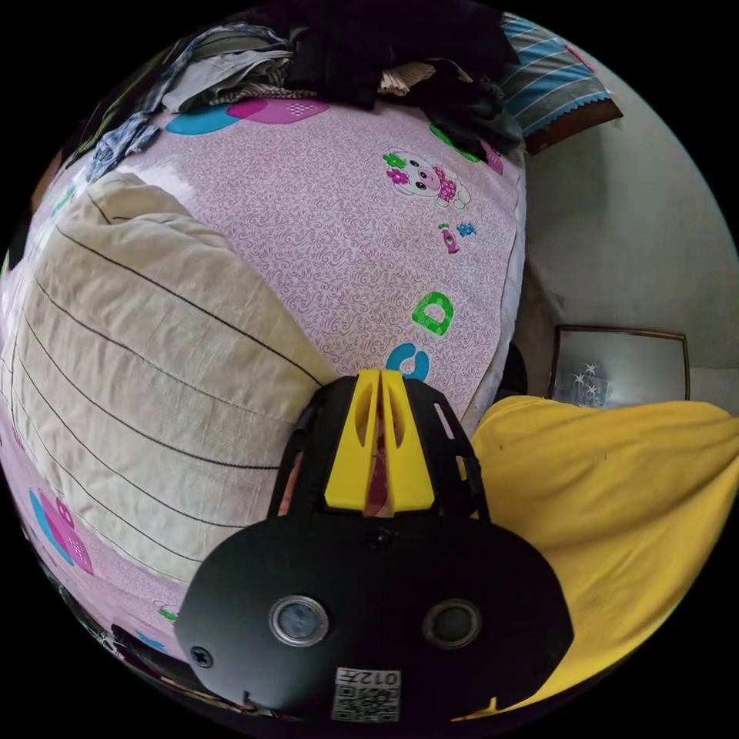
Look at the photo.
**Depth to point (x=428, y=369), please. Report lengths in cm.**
19.1

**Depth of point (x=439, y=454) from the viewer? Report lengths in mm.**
75

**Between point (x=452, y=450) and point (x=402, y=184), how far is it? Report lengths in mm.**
270

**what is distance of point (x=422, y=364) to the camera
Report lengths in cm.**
18.8

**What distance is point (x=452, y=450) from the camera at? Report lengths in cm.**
7.7

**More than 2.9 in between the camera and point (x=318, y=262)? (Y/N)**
Y

